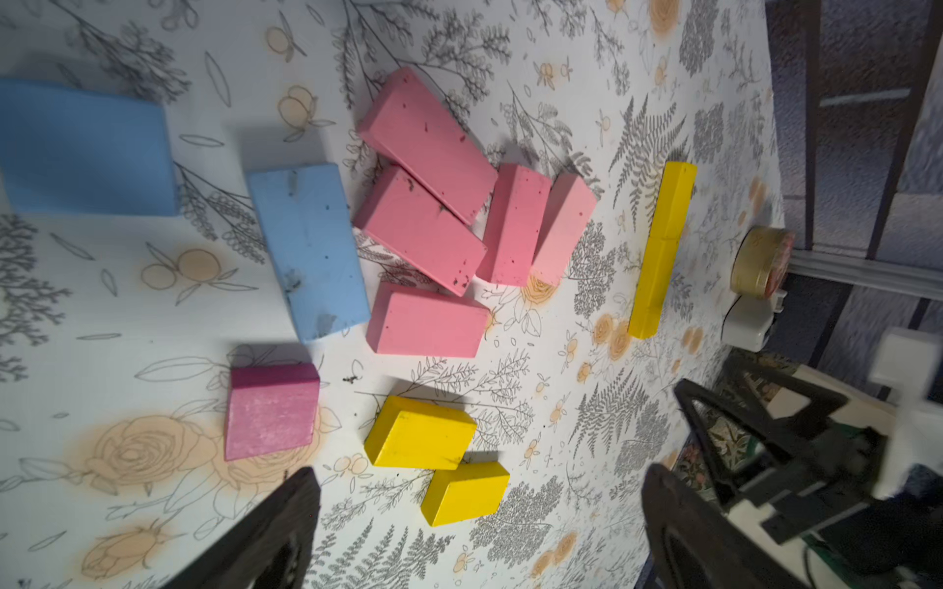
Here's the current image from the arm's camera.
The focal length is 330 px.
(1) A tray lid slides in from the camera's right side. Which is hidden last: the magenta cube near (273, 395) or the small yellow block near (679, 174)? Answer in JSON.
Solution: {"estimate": "the magenta cube"}
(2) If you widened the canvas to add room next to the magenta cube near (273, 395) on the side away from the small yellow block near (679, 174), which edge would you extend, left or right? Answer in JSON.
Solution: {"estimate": "left"}
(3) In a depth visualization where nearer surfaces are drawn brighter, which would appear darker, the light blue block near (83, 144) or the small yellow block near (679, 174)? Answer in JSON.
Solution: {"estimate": "the small yellow block"}
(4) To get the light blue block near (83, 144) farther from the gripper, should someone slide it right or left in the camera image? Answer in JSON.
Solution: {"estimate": "left"}
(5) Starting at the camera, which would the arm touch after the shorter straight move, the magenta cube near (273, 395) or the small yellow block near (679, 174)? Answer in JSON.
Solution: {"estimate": "the magenta cube"}
